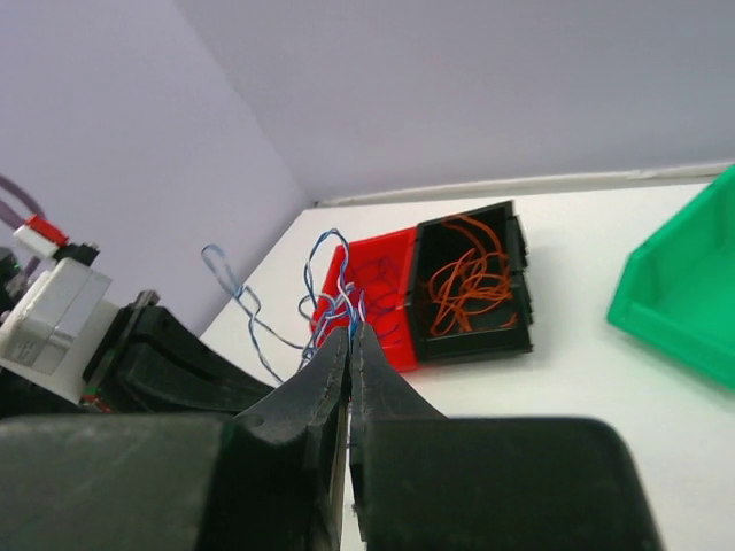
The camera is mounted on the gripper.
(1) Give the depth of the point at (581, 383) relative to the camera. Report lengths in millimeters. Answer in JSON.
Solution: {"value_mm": 412}
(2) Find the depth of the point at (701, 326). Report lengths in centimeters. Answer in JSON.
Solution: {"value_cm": 39.3}
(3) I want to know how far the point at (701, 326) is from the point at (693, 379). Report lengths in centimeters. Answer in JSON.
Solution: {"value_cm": 5.3}
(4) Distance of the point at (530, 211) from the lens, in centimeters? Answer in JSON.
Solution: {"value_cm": 61.5}
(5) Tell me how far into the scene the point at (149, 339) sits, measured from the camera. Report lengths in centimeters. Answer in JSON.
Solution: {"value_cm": 25.4}
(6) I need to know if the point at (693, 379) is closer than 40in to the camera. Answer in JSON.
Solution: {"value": true}
